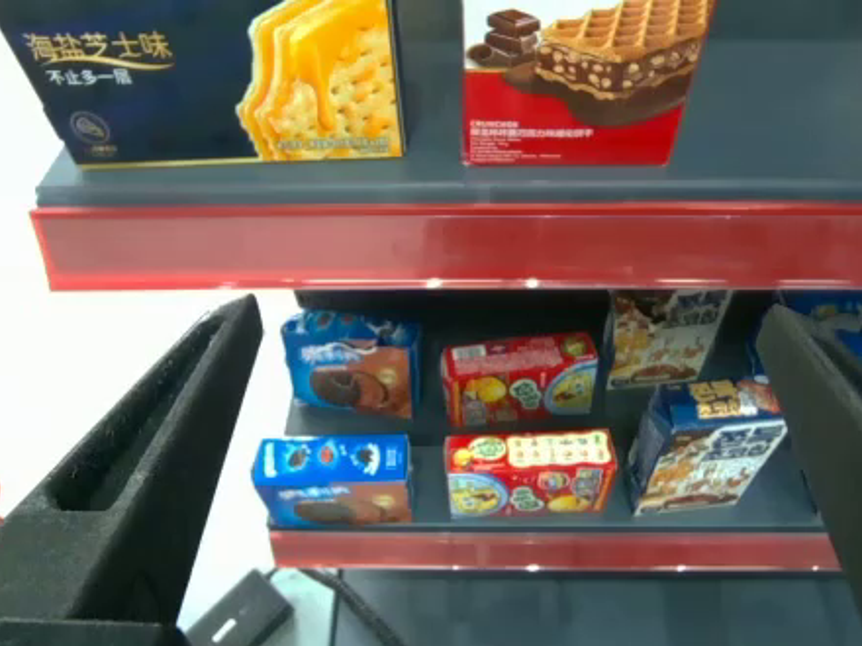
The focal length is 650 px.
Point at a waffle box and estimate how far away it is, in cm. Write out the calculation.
Pixel: (578, 65)
Edges: (465, 83), (690, 83)
Apparent size = 690 − 465 = 225 px
Physical size ≈ 9.0 cm
Depth = focal length × physical size ÷ apparent size = 650 × 9.0 ÷ 225 = 26.0 cm
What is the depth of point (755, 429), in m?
0.519
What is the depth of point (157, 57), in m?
0.253
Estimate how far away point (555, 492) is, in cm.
59.2
